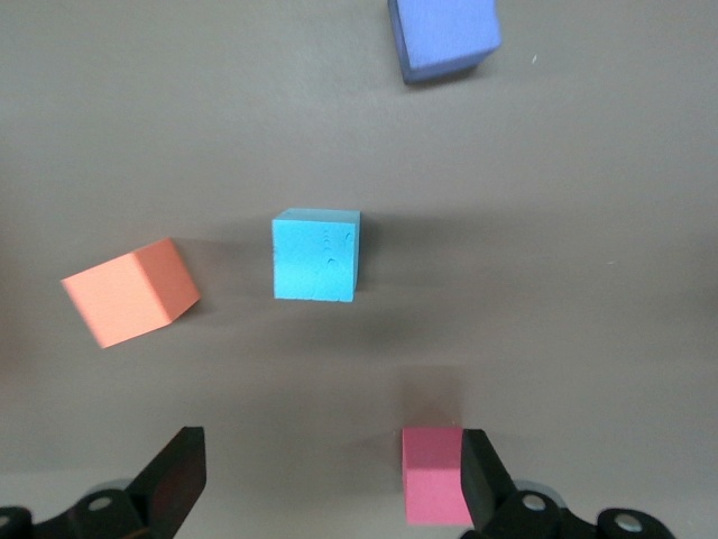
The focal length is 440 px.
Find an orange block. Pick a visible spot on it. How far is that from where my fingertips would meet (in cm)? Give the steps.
Where the fingertips would meet: at (335, 438), depth: about 16.4 cm
Orange block: at (129, 291), depth: about 31.9 cm
Forward = object depth - fingertip depth = 31.9 - 16.4 = 15.5 cm
Right of the fingertips: about -16.2 cm
Down from the fingertips: about -5.0 cm
Total distance = sqrt(forward^2 + right^2 + down^2) = sqrt(15.5^2 + (-16.2)^2 + (-5.0)^2) = 23.0 cm
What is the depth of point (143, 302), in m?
0.321
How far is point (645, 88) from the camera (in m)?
0.331
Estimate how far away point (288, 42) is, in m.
0.327
